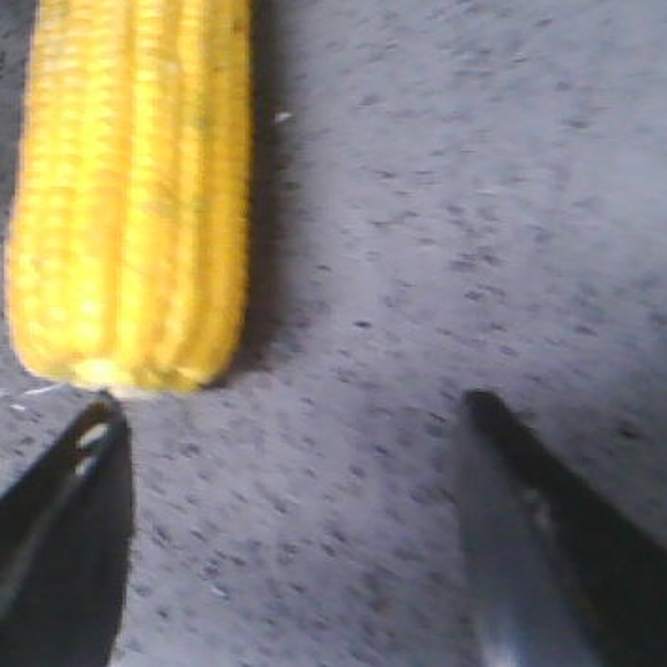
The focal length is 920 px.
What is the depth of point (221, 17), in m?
0.211
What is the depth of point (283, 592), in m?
0.198
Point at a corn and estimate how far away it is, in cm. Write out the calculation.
Pixel: (127, 227)
Edge pixels: (26, 82), (247, 89)
Apparent size = sqrt((247 - 26)^2 + (89 - 82)^2) = 221 px
Real size ≈ 4.8 cm
Depth = focal length * real size / apparent size = 920 * 4.8 / 221 = 20.0 cm
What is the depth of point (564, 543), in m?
0.080
